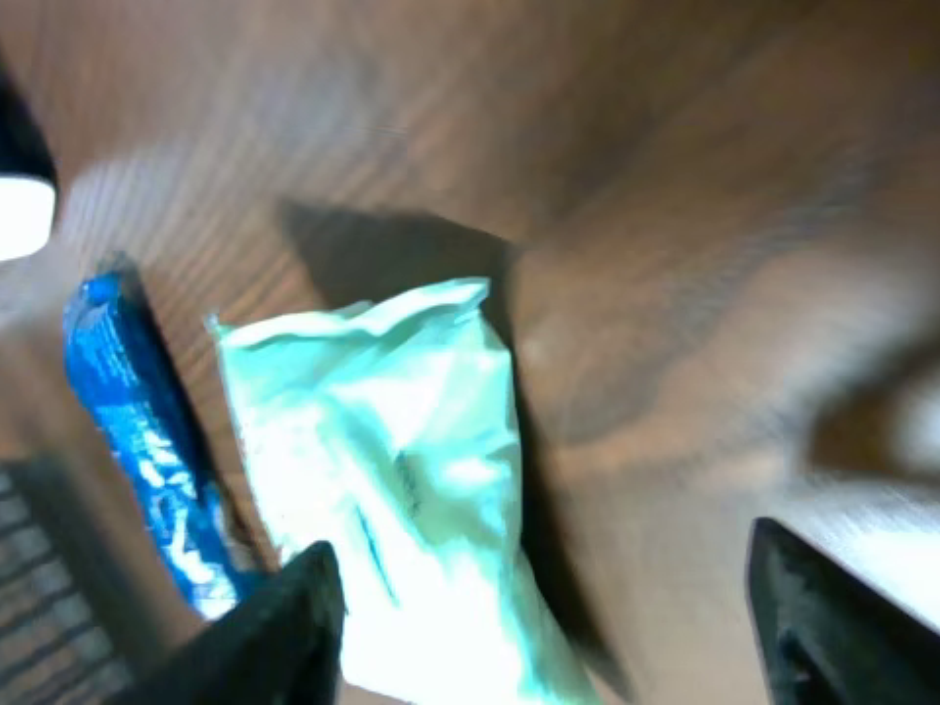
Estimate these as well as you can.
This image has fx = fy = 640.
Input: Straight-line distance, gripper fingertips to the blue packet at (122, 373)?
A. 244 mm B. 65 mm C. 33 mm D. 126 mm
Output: A. 244 mm
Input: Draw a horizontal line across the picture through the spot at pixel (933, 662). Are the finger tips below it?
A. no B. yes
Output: A. no
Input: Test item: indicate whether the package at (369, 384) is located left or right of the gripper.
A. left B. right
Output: A. left
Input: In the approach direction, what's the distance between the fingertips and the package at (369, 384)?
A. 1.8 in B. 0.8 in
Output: A. 1.8 in
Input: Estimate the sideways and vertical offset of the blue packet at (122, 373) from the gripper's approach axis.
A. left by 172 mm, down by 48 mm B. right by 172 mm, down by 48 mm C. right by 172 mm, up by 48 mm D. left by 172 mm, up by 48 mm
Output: A. left by 172 mm, down by 48 mm
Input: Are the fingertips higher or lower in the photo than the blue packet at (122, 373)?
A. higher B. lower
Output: B. lower
